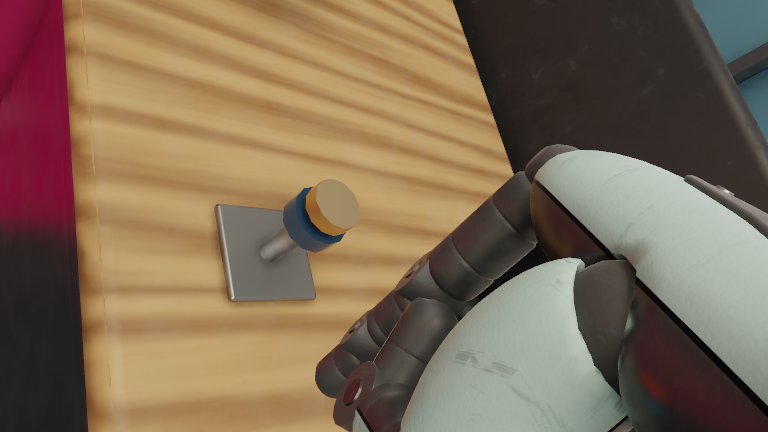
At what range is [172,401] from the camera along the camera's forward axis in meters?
0.426

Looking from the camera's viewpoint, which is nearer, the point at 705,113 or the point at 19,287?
the point at 19,287

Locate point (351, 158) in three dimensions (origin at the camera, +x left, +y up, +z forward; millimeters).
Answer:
(37, 66, 675)

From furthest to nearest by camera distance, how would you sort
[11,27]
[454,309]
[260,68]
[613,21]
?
[613,21] > [11,27] > [260,68] > [454,309]

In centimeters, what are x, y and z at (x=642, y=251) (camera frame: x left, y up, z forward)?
(-3.3, -0.4, 7.5)

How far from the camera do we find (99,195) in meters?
0.456

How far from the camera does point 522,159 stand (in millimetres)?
969

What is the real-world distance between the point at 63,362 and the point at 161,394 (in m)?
0.179

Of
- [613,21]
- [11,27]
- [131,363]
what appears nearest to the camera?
[131,363]

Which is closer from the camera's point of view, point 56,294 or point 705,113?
point 56,294

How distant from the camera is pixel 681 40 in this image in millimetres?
803

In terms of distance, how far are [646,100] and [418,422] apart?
0.851 metres

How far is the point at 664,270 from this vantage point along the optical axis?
0.070 meters

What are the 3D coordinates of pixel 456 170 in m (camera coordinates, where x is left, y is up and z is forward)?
(-0.100, 0.063, 0.817)

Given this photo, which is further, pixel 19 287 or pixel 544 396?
pixel 19 287

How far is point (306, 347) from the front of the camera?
1.719ft

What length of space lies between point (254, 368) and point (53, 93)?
0.388 meters

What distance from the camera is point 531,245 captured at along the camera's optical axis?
0.410 feet

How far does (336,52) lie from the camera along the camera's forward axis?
743mm

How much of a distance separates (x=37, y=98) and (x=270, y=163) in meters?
0.310

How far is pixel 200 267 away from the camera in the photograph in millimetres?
486

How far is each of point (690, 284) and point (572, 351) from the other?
16 mm
